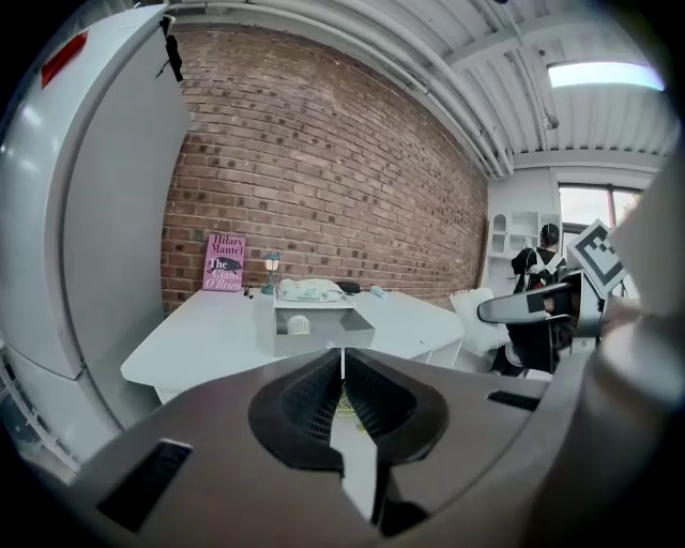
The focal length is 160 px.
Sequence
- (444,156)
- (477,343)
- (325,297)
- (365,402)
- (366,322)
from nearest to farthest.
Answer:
(365,402) → (477,343) → (366,322) → (325,297) → (444,156)

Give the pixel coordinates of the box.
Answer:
(313,329)

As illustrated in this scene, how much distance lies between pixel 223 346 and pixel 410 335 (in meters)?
0.53

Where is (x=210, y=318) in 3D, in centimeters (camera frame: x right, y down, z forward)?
(-37.7, 13.3, 38.0)

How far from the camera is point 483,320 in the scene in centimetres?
14.3

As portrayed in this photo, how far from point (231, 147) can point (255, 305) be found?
74.2 centimetres

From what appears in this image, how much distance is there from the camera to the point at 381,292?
940 millimetres

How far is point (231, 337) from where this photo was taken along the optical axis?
330 mm

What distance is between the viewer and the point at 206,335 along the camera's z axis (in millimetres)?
305

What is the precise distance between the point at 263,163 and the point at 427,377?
0.92 m

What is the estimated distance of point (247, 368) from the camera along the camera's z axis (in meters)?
0.25

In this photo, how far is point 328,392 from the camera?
86mm

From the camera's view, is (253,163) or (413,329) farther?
(253,163)

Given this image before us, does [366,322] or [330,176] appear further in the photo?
[330,176]

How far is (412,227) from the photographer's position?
46.43 inches

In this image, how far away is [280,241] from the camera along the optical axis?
0.76 metres

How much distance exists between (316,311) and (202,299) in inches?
17.05

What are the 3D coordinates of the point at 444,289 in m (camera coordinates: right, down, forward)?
(1.123, 0.191, 1.586)
